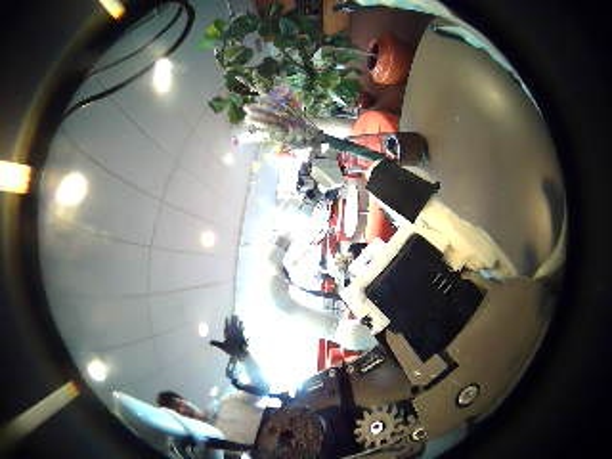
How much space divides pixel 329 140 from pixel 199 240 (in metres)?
2.317

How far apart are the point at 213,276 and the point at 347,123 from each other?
4.159 m

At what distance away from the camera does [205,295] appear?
1944mm

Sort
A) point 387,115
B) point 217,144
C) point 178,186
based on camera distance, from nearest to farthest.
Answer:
point 387,115
point 178,186
point 217,144

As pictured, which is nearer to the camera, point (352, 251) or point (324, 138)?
point (324, 138)

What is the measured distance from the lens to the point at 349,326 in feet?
1.279

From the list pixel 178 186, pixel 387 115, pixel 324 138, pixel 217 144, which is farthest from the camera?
pixel 217 144

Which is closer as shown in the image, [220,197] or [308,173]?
[308,173]

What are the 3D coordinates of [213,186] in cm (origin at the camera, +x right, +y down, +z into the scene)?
(-150.1, -67.4, 218.9)

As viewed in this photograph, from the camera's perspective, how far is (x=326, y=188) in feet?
1.436

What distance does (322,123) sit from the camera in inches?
109.52

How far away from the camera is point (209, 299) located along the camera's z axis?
201.0 centimetres

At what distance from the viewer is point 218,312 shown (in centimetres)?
216.8

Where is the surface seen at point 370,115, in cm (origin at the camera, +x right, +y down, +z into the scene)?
(87.5, -140.5, 144.5)

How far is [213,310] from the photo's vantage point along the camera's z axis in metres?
2.039

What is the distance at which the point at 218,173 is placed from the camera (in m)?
2.295

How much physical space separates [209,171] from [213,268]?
5.425 feet

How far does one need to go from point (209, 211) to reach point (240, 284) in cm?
161.8

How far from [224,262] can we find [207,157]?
1.895 m

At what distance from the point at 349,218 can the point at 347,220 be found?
0.326 ft

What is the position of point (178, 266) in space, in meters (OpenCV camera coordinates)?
(-1.643, 0.548, 1.530)

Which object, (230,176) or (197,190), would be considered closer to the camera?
(197,190)

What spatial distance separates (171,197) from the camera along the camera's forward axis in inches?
55.93
